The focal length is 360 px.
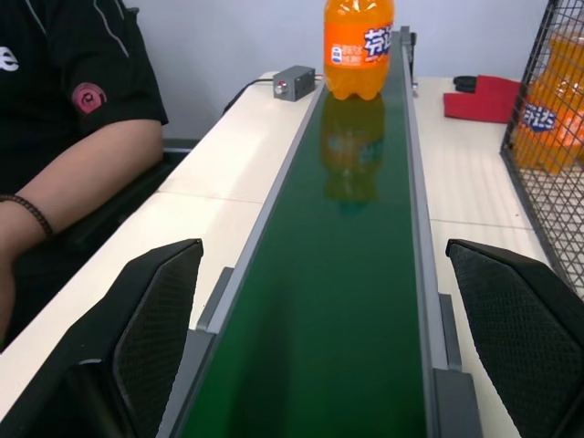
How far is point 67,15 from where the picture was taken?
476mm

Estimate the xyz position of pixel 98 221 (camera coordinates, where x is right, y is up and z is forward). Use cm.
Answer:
(-23.7, -0.2, 44.0)

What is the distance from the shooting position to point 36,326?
0.815 ft

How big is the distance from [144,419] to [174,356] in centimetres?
1.6

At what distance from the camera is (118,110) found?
50.5 centimetres

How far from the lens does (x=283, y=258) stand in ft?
0.592

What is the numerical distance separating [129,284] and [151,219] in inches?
11.56

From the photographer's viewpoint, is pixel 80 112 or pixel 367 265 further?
pixel 80 112

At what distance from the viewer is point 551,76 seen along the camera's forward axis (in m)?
0.316

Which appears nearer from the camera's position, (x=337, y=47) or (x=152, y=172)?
(x=337, y=47)

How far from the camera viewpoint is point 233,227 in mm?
323

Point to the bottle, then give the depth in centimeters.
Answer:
(358, 46), 31.5 centimeters

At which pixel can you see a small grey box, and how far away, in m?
(294, 82), 0.526 m

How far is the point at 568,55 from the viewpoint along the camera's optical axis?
0.986 ft

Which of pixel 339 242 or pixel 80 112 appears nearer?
pixel 339 242

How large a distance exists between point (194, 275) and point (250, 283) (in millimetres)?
75

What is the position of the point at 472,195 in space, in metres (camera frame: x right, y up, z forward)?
(0.169, 0.023, 0.337)

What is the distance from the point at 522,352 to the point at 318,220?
0.139 metres

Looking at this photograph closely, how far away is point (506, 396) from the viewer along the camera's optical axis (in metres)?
0.074
